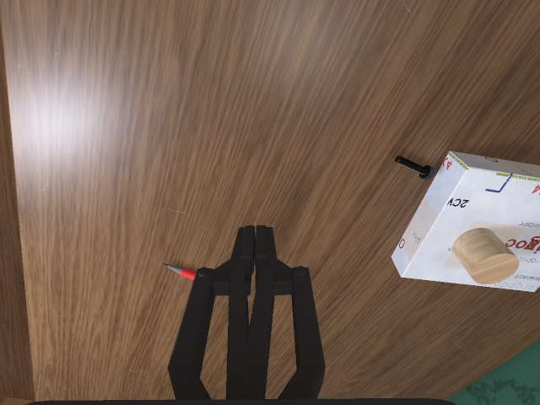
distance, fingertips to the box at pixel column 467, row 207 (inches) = 7.1
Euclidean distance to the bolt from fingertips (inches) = 6.0
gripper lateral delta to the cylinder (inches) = 6.7 right
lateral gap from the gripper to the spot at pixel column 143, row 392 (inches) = 7.3 left
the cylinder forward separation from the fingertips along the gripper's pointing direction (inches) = 1.6
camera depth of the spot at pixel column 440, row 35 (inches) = 7.7
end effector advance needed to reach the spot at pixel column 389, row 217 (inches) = 3.8
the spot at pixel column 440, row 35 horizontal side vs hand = right
